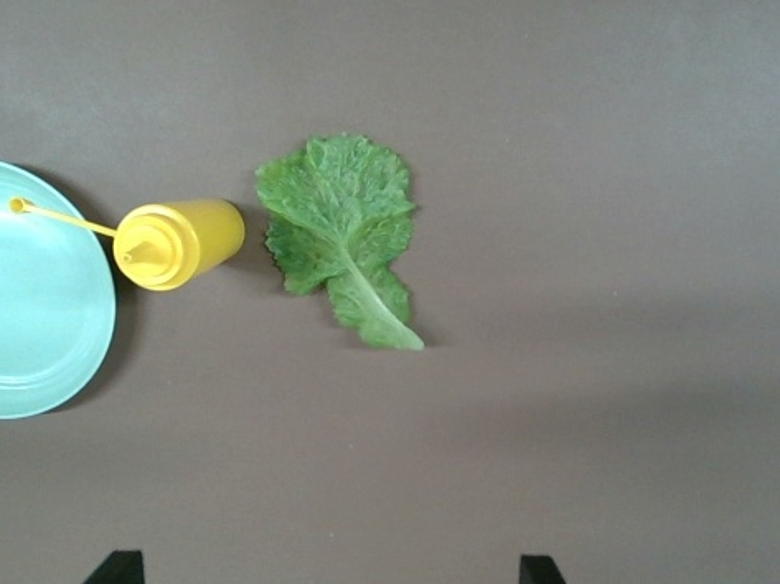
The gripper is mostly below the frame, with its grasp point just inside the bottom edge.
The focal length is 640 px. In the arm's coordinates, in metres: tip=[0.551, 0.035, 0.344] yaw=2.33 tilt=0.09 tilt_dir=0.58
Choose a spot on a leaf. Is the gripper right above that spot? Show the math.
Leaf: at (337, 203)
Spot straight below the gripper: (368, 332)
Offset right in the image ~ -0.022 m
Offset up in the image ~ 0.094 m
Image right, in the arm's axes = (cos(yaw), sin(yaw)) = (cos(2.33), sin(2.33)) = (-0.688, 0.725)
Image up, in the arm's axes = (-sin(yaw), cos(yaw)) = (-0.725, -0.688)
Move = offset right * image right + offset up * image up = -0.022 * (-0.688, 0.725) + 0.094 * (-0.725, -0.688) = (-0.053, -0.081) m
Target = tip + move = (0.551, 0.035) + (-0.053, -0.081) = (0.498, -0.046) m
Length of the move = sqrt((-0.053)**2 + (-0.081)**2) = 0.097 m
Lined up (within 0.02 m)? 0.097 >= 0.02, so no
